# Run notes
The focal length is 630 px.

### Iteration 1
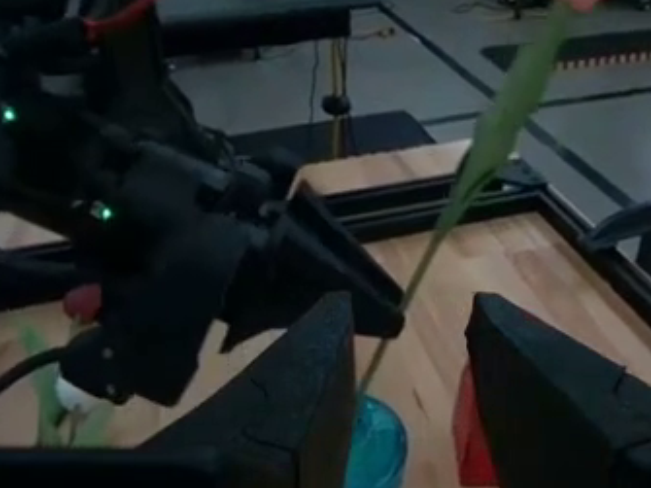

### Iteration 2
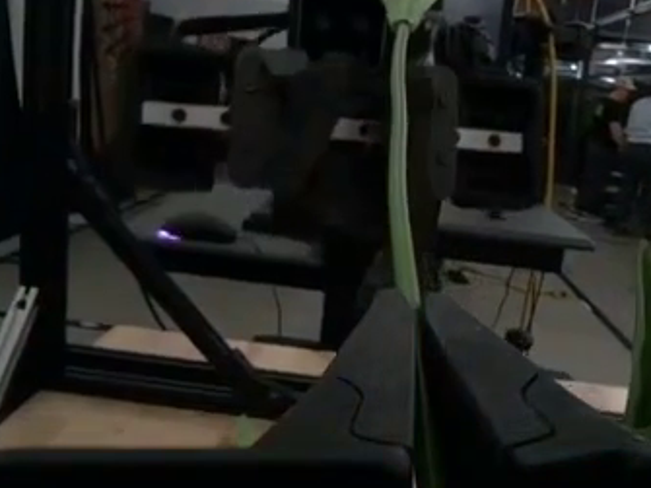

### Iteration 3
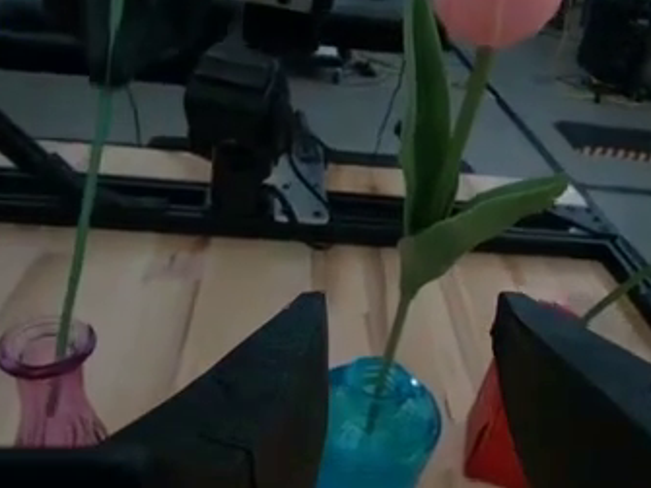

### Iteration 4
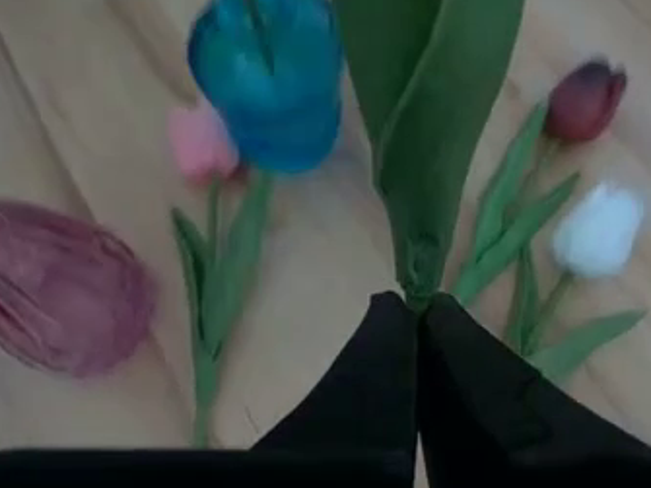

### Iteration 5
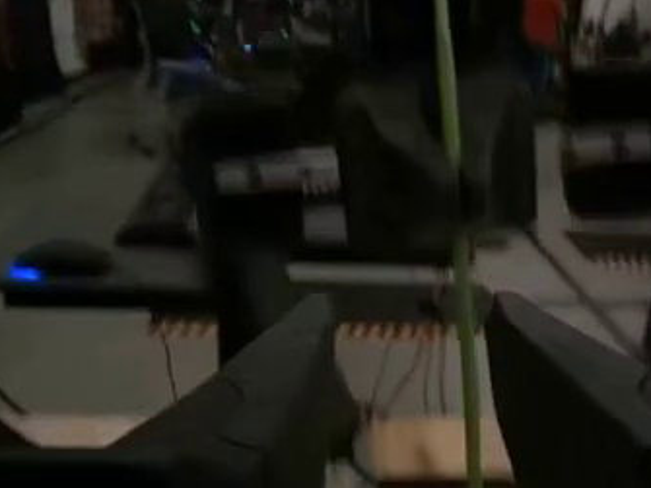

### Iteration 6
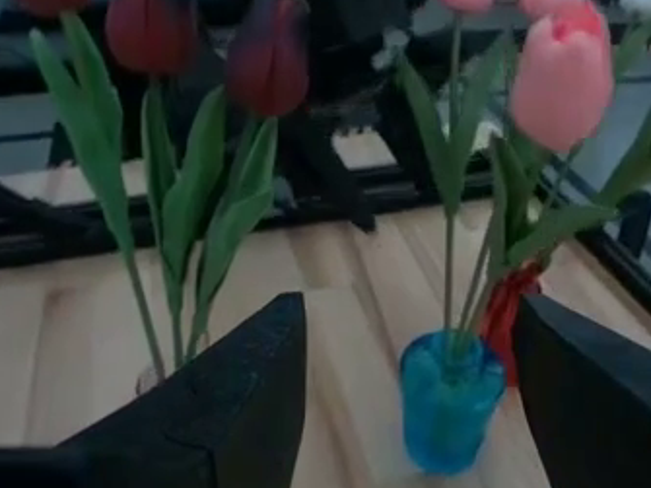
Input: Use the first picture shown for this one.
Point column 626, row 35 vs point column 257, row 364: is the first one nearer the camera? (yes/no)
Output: No.
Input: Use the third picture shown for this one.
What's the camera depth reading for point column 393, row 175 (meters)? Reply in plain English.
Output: Close to 0.723m.
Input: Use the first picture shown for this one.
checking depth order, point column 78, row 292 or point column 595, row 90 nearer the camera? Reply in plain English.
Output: Point column 78, row 292 is closer to the camera.
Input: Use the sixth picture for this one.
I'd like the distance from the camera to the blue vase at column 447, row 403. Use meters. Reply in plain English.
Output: Somewhere near 0.394m.
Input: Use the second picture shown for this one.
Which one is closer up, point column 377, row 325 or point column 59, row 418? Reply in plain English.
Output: Point column 377, row 325 is closer to the camera.
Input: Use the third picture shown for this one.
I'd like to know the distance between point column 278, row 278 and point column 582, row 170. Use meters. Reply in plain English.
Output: Looks like 2.766m.
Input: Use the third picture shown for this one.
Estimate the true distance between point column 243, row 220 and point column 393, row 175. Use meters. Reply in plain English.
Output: roughly 0.213m
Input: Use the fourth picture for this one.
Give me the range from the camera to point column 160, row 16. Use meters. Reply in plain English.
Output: Close to 0.379m.
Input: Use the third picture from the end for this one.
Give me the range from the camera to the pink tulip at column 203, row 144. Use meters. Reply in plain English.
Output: Estimated at 0.321m.
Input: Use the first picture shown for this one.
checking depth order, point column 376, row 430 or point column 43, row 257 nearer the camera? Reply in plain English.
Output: Point column 376, row 430 is closest.
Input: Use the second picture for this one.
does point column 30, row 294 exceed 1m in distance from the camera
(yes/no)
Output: No.
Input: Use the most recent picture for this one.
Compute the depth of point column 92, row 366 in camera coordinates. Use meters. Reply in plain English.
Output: The depth is 0.516m.
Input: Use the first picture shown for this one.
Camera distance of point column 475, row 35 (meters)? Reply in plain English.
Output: The depth is 3.746m.
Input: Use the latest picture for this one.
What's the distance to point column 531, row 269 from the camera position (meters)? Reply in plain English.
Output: Roughly 0.446m.
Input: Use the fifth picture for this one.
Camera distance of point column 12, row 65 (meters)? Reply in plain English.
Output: About 4.248m.
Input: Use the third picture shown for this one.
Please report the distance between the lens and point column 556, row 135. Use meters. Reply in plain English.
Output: Roughly 3.344m.
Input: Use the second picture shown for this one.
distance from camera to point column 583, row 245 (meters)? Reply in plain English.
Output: Looks like 0.989m.
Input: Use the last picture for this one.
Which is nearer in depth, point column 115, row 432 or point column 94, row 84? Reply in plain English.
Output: The nearer one is point column 115, row 432.
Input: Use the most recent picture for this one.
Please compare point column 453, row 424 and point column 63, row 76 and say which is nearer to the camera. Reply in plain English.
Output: Point column 63, row 76, it seems.
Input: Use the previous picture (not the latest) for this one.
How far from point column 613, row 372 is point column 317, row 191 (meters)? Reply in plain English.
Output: I get 0.175m.
